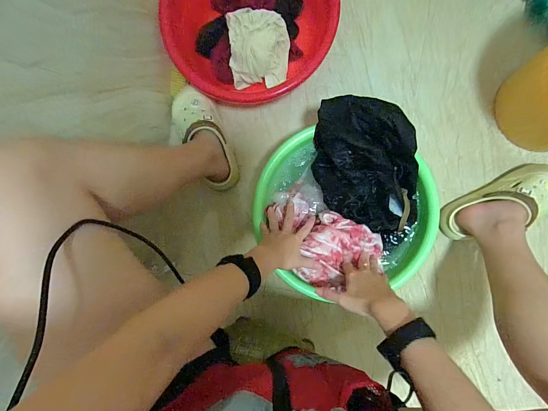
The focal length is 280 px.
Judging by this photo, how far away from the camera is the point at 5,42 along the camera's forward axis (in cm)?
35.1

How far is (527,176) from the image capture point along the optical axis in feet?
1.95

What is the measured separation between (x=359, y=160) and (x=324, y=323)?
1.371 feet

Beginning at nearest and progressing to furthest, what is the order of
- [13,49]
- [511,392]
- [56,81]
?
[13,49] → [56,81] → [511,392]

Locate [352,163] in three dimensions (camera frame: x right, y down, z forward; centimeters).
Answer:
(15.4, -8.2, 55.6)

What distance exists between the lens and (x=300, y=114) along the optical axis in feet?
2.33

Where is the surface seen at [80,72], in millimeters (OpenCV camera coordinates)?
(-299, -204, 452)

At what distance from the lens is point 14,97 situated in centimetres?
37.6

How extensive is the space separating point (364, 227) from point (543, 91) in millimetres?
418

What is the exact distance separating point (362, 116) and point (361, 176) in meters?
0.11

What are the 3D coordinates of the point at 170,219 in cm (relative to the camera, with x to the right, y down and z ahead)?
(-21.7, 3.1, 60.2)

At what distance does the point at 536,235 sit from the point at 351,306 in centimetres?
52.2

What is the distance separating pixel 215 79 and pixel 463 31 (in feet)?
1.93

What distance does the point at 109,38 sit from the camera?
0.50 meters

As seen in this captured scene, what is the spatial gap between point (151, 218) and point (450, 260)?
67.8cm

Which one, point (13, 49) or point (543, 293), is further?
point (543, 293)

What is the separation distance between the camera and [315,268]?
52.4cm

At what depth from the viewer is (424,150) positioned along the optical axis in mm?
672

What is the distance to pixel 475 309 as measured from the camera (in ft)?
2.13

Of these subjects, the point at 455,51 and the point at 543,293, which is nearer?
the point at 543,293

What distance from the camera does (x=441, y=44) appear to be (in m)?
0.67

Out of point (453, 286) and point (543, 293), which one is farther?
point (453, 286)

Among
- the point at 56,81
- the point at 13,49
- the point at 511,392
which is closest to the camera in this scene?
the point at 13,49
